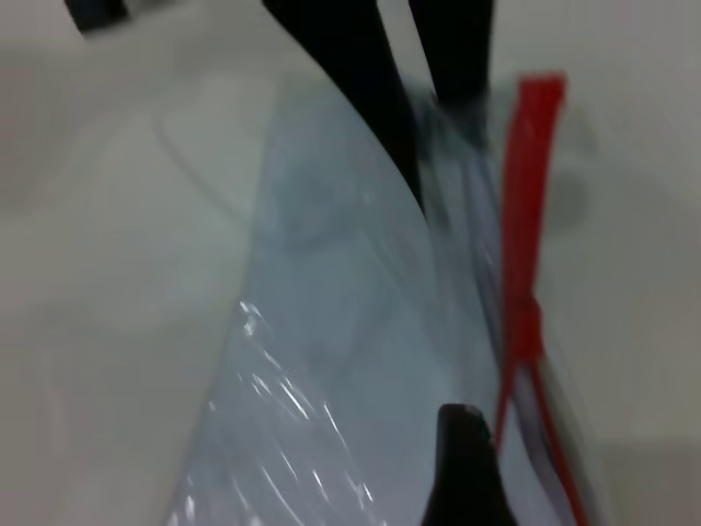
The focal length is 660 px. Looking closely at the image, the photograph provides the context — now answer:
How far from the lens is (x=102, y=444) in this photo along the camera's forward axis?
0.33 m

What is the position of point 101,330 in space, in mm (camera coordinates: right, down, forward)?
(-127, 32, 351)

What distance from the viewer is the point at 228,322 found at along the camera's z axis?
336mm

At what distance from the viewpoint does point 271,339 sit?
32.7 centimetres

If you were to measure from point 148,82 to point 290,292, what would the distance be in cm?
15.9

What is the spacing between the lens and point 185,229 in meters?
0.36

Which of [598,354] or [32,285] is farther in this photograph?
[32,285]

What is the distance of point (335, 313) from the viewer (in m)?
0.32

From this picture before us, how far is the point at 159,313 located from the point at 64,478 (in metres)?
0.09

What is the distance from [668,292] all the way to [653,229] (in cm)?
3.0

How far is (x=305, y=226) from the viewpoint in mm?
340

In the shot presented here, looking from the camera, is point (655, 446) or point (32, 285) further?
point (32, 285)

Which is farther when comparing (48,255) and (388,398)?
(48,255)

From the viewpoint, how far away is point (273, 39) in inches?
14.92

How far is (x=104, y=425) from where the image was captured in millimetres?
336

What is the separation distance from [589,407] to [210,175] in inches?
8.76

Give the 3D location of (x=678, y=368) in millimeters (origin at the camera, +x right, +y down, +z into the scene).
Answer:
(142, 43, 287)
